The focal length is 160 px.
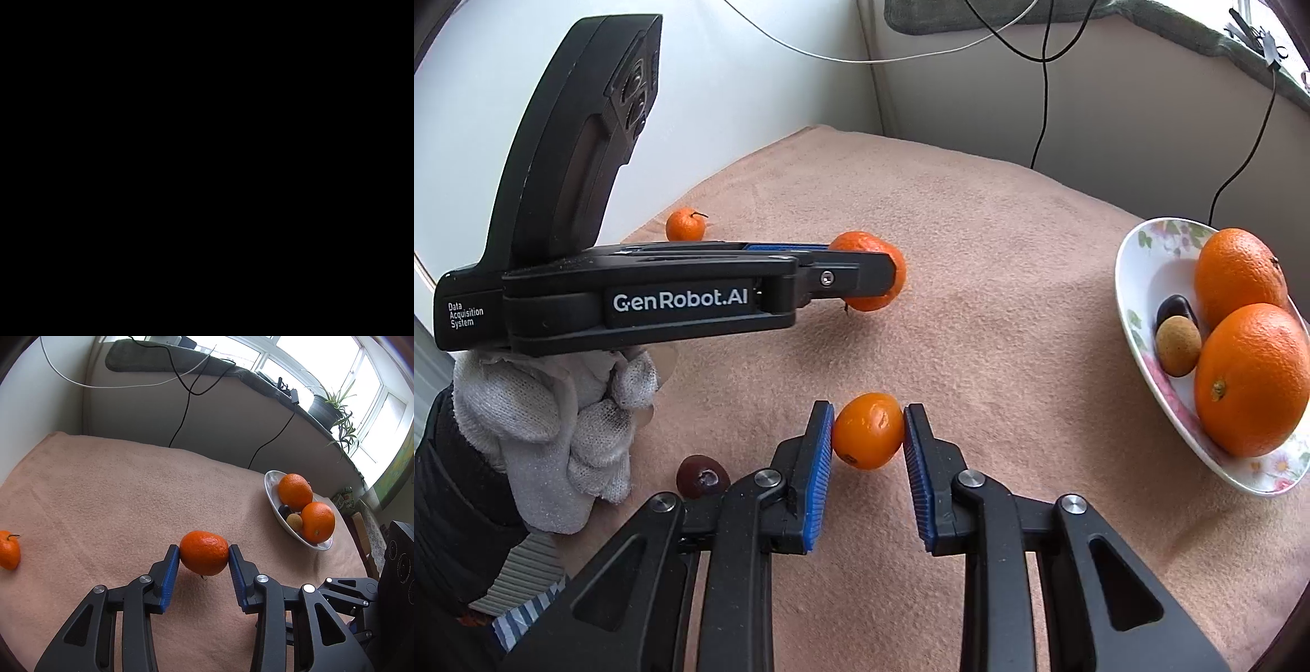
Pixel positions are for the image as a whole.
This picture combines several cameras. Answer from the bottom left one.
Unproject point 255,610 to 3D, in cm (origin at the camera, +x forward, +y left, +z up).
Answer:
(6.6, -2.6, -5.2)

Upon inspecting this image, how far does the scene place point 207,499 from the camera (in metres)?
0.207

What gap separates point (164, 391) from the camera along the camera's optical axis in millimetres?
276

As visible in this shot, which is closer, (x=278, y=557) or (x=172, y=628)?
(x=172, y=628)

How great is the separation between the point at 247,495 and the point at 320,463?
20.09 inches

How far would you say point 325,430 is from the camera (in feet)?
1.274

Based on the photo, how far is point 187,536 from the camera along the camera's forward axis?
0.118m

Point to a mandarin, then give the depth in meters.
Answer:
(204, 552), 0.107 meters

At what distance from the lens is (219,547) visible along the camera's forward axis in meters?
0.110

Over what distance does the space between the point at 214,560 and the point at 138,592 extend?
2.24 inches

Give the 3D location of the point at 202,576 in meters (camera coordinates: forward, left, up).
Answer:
(0.139, 0.001, -0.064)

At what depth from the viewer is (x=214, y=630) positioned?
4.22 inches

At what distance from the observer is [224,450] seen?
1.376 feet

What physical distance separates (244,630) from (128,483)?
20.3 cm

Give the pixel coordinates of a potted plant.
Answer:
(328, 408)

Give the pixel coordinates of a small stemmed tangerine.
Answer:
(9, 550)

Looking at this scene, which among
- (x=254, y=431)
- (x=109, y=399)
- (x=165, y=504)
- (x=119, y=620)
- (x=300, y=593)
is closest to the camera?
(x=300, y=593)

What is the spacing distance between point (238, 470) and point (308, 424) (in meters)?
0.336

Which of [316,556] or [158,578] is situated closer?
[158,578]

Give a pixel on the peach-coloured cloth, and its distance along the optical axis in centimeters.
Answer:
[116,480], 17.0 centimeters

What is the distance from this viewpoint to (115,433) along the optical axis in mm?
332
